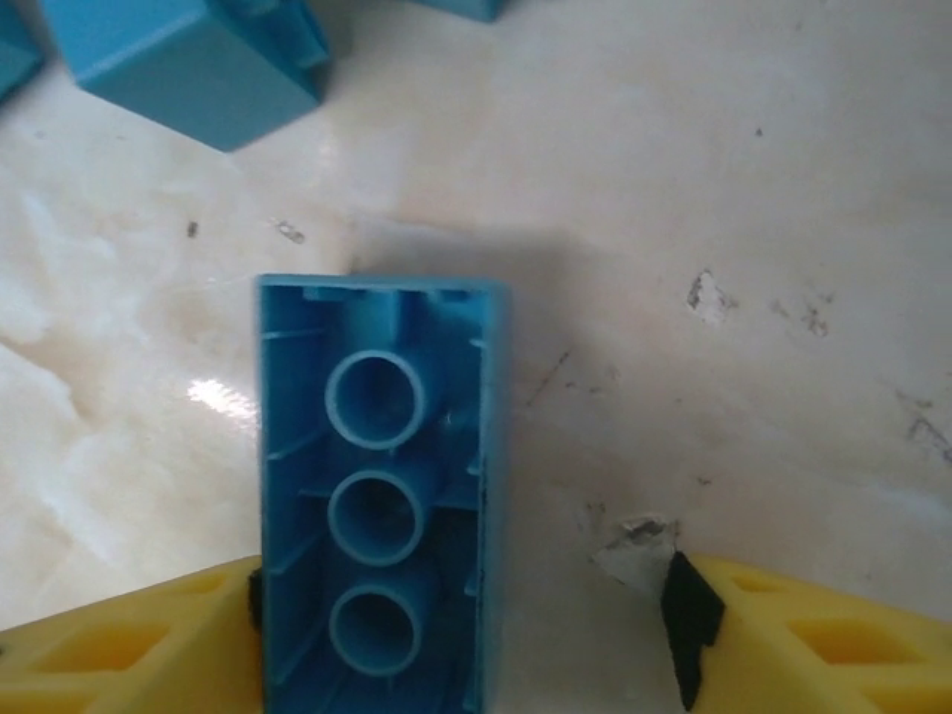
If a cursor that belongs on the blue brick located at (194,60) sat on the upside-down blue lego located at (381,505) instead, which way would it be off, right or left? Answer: right
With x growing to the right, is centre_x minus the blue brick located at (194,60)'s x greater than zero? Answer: yes
